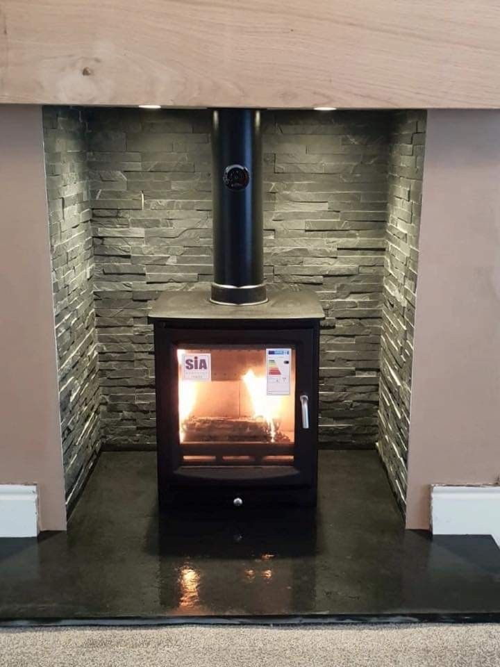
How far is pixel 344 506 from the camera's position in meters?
2.65

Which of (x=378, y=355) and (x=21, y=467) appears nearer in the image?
(x=21, y=467)

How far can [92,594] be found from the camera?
2.11 metres

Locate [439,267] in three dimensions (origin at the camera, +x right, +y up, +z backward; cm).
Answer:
(61, 21, -232)

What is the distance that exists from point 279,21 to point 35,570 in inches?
70.8

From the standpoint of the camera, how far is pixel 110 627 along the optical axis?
2.01 meters

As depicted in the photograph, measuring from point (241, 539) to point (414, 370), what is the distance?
0.81m

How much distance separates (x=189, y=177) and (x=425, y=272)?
105 cm

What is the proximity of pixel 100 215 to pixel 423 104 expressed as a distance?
4.50 ft

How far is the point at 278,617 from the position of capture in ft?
6.61

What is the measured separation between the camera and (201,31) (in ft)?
6.68

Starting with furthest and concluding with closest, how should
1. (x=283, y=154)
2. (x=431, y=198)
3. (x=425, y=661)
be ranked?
(x=283, y=154), (x=431, y=198), (x=425, y=661)

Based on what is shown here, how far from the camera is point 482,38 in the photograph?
6.75ft

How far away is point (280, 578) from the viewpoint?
86.0 inches

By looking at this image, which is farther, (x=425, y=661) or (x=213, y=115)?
(x=213, y=115)

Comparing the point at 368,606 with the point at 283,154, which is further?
the point at 283,154

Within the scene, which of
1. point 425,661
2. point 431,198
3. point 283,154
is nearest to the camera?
point 425,661

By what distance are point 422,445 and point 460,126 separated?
1.04m

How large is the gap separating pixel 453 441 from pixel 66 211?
1.56 metres

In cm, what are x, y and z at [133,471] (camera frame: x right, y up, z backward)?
(-47, -56, -293)

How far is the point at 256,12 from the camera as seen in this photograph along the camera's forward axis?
2025 millimetres

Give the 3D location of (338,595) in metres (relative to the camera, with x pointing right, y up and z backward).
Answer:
(0.26, -0.77, -2.10)

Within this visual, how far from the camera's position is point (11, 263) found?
230 centimetres
